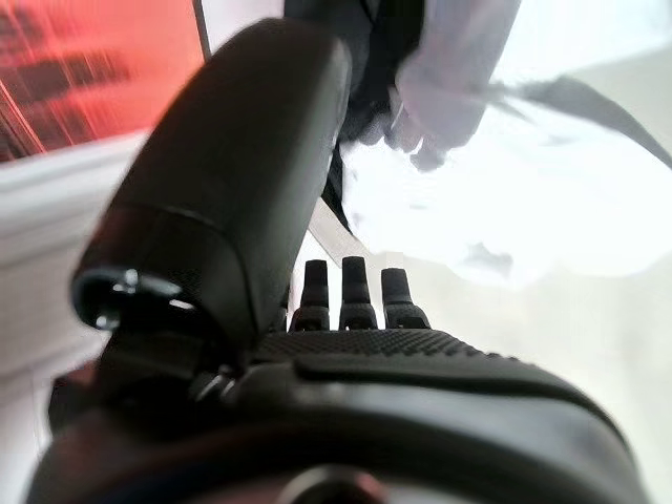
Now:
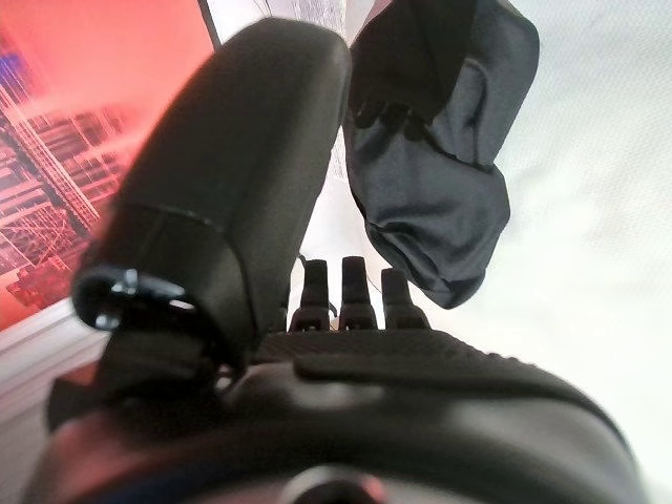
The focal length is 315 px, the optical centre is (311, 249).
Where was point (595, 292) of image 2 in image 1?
[488, 239]
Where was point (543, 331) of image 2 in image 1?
[436, 274]
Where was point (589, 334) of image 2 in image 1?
[473, 279]
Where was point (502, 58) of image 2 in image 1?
out of view
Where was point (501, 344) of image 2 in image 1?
hidden
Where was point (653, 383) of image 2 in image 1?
[516, 330]
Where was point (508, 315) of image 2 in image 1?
[411, 257]
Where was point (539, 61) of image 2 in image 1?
out of view
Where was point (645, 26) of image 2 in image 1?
out of view
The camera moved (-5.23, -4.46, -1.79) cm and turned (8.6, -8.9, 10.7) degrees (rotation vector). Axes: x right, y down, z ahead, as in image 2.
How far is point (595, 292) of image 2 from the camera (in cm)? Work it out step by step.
In image 1: (488, 239)
Lens distortion: small
With the camera's turn undone = (488, 239) rotated by (-8.6, 8.9, -10.7) degrees = (557, 246)
Shift in y = 246 - 292 = -46 px
Pixels from centre = 246 - 249 = -3 px
Depth = (focal length * move down - pixels from centre * move ahead) / shift = (315 * (-4.46) - (-3) * (-1.79)) / (-46) = (-1404.9 - 5.37) / (-46) = -1410.27 / (-46) = 30.7 cm
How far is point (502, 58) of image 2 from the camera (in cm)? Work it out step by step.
In image 1: out of view, so can't triangulate
Estimated depth: about 28.7 cm
